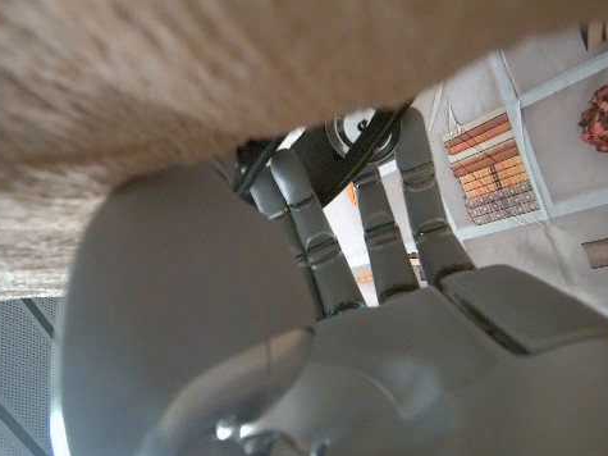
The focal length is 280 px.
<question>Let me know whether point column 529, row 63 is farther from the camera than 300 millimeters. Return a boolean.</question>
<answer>True</answer>
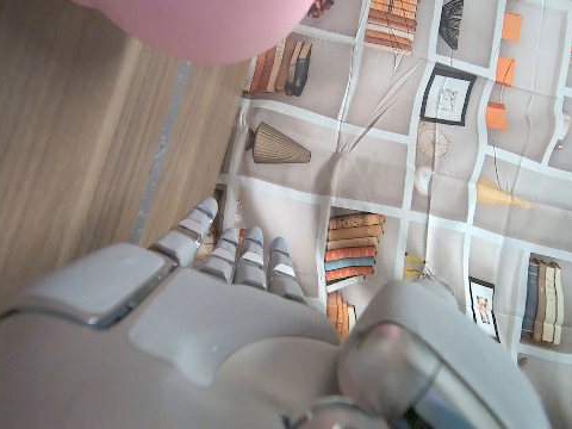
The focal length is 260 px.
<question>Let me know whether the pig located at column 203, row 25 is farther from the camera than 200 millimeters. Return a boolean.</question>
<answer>False</answer>
